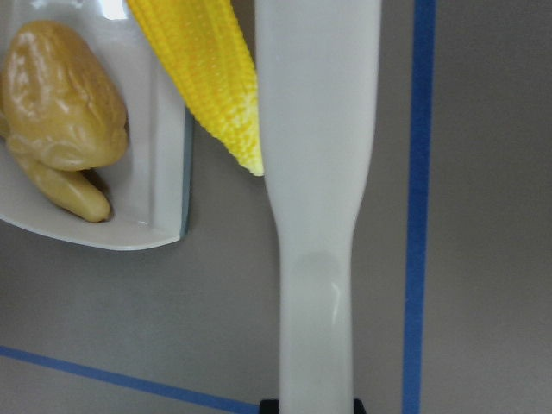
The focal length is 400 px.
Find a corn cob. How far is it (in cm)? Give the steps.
Position in the image: (194, 36)
Edge pixels: (181, 95), (250, 55)
Span in pixels = √((250 − 181)² + (95 − 55)²) = 80 px
True span ≈ 4.5 cm
Depth = focal length × true span / span in pixels = 400 × 4.5 / 80 = 22.5 cm
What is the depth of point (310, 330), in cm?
12.4
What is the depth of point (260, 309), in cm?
25.8
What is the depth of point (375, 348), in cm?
23.3
